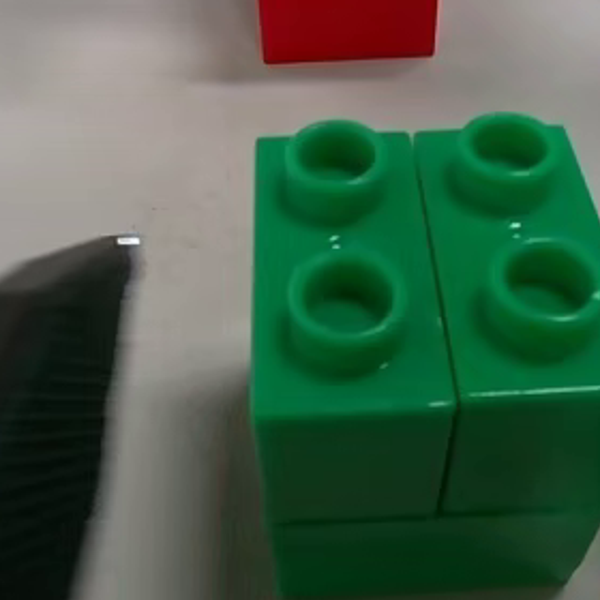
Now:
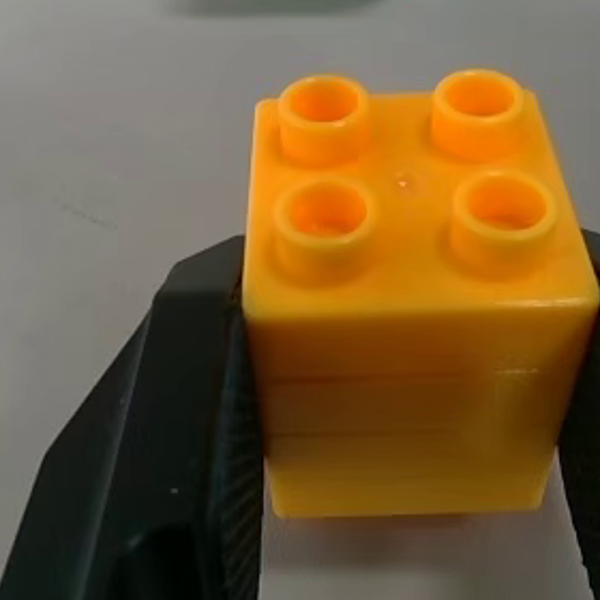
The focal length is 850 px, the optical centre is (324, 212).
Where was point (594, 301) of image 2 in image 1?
on the gripper
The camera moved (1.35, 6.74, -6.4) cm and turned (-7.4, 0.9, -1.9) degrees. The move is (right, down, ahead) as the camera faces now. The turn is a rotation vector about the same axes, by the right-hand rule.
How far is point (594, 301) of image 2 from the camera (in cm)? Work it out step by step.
Same point in image 1: it moves with the camera, so can't triangulate
Depth by eye: about 7.4 cm
